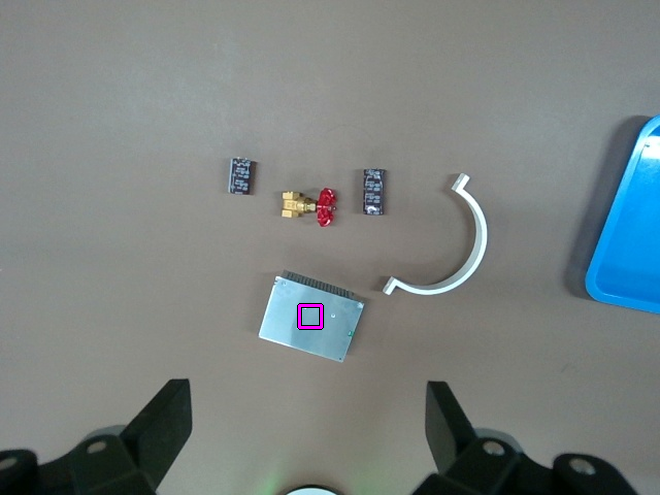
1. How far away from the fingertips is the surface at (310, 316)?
The fingertips are 16.1 inches from the surface at (310, 316).
